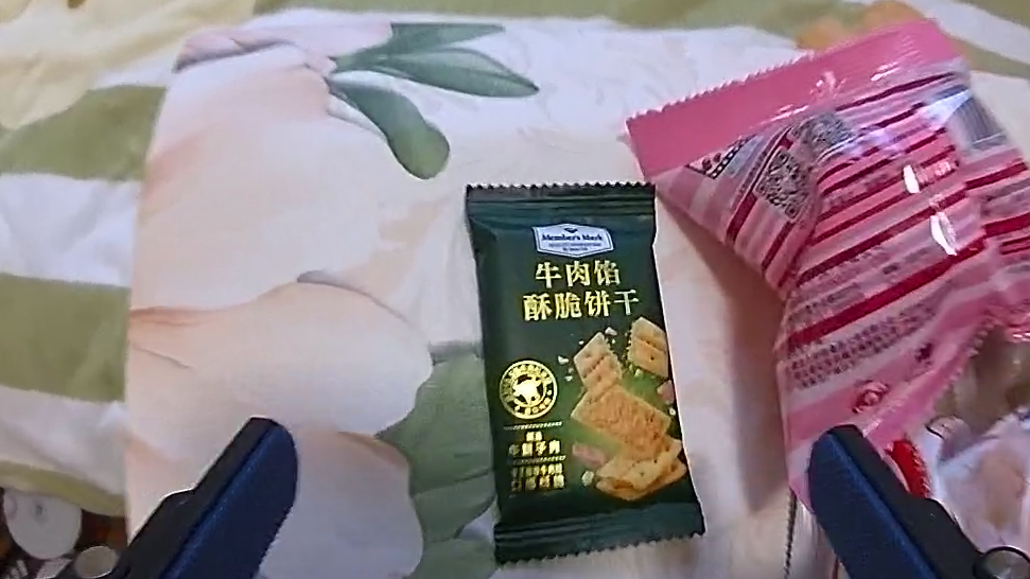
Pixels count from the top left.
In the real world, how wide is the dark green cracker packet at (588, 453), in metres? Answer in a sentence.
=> The true width of the dark green cracker packet at (588, 453) is 0.047 metres.
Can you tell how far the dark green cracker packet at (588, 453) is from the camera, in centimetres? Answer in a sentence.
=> The z-distance from the camera to the dark green cracker packet at (588, 453) is 15.3 centimetres.
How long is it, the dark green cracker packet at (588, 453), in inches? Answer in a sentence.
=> The estimated length of the dark green cracker packet at (588, 453) is 3.8 inches.
